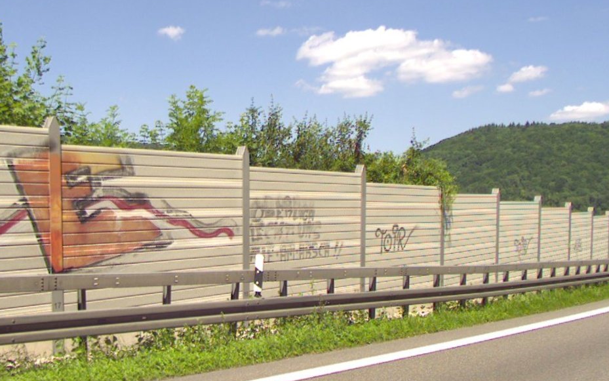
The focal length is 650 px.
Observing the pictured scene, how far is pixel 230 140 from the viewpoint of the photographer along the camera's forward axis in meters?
14.4

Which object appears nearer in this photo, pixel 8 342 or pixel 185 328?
pixel 8 342

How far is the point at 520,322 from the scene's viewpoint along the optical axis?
47.1ft

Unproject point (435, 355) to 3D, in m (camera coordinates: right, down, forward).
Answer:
(1.81, 2.26, 9.60)

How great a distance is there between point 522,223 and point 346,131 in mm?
7875

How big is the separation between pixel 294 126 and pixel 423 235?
4238 mm

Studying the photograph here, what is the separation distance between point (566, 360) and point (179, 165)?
6260 mm

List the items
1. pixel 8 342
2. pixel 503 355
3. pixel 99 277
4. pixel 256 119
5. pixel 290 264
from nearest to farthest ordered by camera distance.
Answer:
pixel 8 342 → pixel 99 277 → pixel 503 355 → pixel 290 264 → pixel 256 119

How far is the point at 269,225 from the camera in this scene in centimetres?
1256

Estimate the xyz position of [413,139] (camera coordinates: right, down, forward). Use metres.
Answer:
(2.91, -1.33, 19.20)

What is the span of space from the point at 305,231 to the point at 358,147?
578cm

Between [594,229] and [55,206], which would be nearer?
[55,206]

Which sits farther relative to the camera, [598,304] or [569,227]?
[569,227]

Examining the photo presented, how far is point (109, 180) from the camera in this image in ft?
31.5

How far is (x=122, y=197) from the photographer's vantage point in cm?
980

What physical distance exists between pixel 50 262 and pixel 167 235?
7.31 feet

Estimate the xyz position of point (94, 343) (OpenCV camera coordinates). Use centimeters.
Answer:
(-276, 195, 819)

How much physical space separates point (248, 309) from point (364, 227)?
6.06m

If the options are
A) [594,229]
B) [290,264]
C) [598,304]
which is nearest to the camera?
[290,264]

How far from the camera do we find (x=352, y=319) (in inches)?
470

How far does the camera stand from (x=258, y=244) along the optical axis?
12.3 meters

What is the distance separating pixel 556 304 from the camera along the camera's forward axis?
18.1 m

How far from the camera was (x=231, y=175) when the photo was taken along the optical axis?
1174 centimetres
